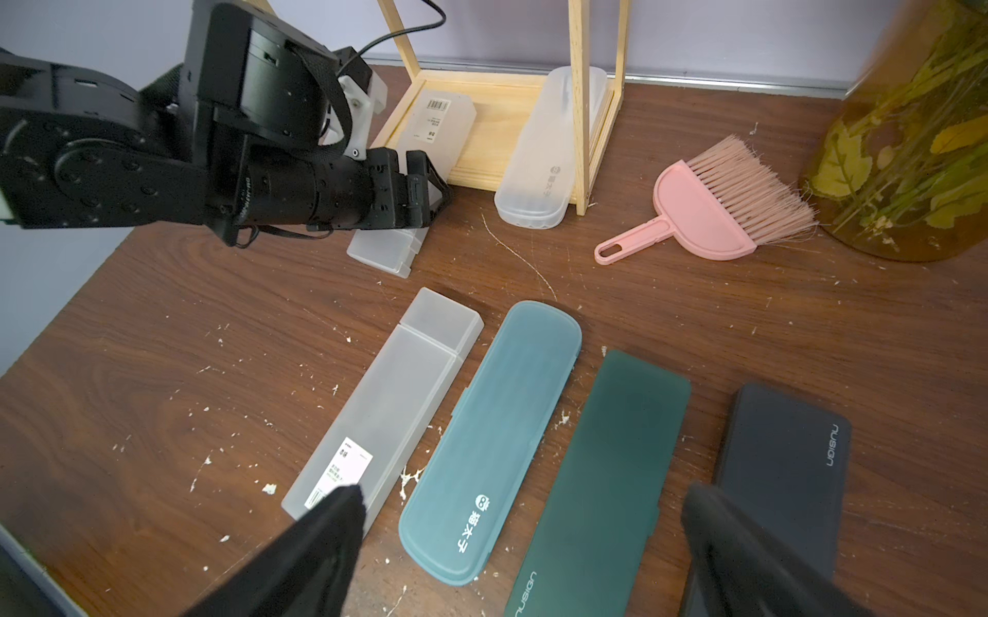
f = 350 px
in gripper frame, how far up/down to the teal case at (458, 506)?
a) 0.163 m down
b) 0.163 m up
a
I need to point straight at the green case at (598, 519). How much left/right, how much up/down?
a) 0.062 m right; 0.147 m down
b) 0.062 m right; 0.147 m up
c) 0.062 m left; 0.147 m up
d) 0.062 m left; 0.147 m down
a
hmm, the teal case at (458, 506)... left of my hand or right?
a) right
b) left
b
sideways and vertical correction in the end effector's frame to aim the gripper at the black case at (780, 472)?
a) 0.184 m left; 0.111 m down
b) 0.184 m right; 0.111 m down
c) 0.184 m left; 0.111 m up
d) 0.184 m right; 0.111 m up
b
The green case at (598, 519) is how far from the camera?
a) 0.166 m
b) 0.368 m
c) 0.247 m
c
